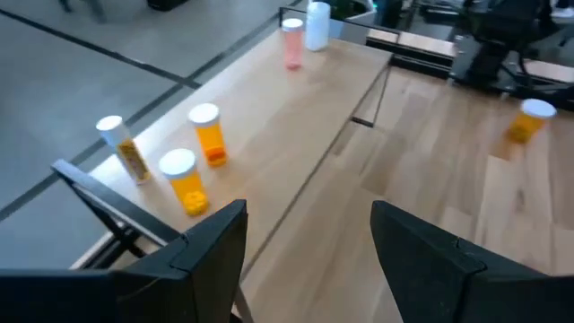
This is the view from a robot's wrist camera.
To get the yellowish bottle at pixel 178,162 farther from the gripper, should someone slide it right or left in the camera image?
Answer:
Left
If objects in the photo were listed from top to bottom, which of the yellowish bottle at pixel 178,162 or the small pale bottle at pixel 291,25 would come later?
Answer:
The yellowish bottle
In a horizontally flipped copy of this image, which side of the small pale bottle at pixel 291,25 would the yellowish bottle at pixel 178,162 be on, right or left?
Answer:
Right
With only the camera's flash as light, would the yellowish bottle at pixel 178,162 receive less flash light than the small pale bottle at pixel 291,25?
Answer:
No
